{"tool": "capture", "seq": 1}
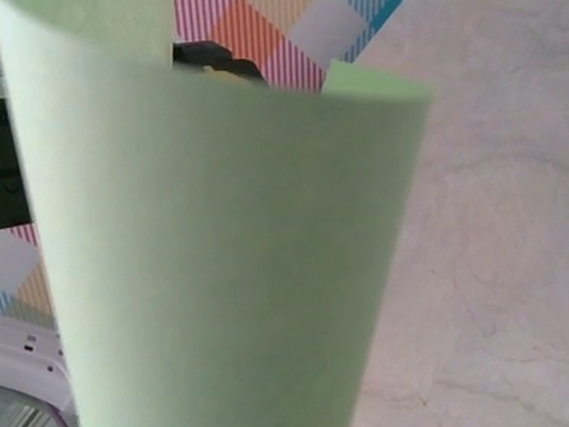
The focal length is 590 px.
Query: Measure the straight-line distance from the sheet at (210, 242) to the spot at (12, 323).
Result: approx. 527 mm
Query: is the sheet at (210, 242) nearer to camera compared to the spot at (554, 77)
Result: yep
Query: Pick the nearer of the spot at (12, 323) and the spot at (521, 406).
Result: the spot at (521, 406)
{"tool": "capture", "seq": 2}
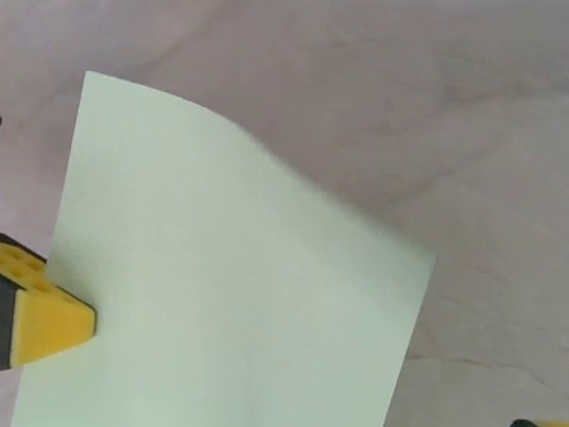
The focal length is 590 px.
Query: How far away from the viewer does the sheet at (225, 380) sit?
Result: approx. 241 mm
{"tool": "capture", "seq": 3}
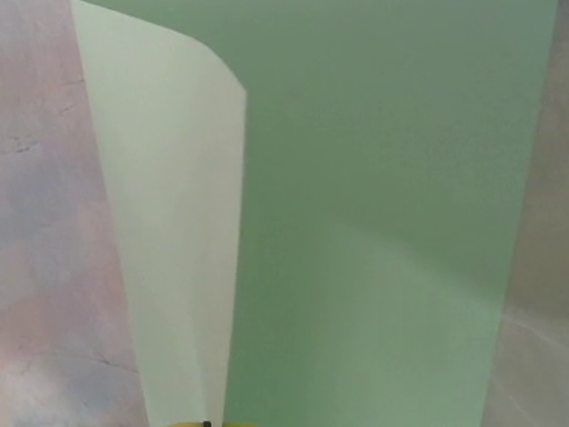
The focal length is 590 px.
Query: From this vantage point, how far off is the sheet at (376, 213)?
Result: approx. 111 mm
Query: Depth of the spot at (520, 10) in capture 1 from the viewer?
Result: approx. 615 mm
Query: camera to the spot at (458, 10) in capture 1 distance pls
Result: approx. 690 mm
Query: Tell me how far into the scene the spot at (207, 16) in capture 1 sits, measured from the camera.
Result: approx. 756 mm
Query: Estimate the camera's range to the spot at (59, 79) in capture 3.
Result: approx. 164 mm
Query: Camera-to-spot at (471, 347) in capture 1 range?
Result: approx. 455 mm
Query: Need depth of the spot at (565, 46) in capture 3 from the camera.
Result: approx. 86 mm
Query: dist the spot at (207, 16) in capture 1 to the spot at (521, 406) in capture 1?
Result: approx. 574 mm
